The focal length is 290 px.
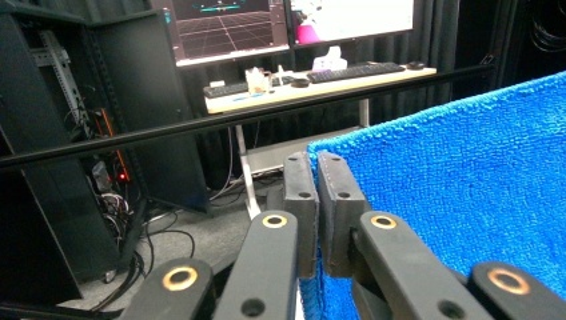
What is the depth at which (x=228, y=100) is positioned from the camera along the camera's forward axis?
112.3 centimetres

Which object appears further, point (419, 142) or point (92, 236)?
point (92, 236)

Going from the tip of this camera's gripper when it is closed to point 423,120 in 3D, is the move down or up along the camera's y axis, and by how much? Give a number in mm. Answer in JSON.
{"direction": "up", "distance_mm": 26}

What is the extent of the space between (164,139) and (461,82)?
1.266 meters

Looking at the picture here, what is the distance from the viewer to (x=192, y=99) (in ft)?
5.748

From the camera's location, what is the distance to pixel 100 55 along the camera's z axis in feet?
4.859

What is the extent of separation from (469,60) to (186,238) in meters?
1.605

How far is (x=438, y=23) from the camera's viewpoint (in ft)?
6.965

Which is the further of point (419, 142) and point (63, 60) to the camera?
point (63, 60)

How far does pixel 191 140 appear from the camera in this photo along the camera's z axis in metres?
1.354

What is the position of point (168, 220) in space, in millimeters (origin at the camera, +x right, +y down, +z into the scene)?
(-694, 366, 1751)

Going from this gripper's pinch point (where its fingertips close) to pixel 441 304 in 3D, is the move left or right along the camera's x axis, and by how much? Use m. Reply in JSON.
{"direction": "right", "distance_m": 0.016}

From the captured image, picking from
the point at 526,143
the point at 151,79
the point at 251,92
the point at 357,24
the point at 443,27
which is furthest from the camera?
the point at 443,27

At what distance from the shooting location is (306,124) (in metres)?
2.028

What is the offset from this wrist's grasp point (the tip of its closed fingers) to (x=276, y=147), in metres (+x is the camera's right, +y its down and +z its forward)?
(-0.046, -0.081, 1.520)

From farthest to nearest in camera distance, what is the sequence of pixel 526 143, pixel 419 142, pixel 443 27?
pixel 443 27, pixel 526 143, pixel 419 142

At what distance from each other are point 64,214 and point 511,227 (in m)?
1.406

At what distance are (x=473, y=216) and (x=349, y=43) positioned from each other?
1558 mm

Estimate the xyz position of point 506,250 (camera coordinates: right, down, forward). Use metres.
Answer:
(0.136, 0.055, 0.175)

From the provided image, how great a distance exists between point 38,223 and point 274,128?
1322 millimetres

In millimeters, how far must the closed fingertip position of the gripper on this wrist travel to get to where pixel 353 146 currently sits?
26

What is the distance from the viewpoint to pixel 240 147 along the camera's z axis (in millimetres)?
1524

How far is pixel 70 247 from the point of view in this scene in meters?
1.188

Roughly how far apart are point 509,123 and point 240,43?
1.371 metres

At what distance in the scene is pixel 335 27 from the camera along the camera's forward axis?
1.455 metres

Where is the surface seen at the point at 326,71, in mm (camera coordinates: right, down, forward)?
(202, -420, 1364)
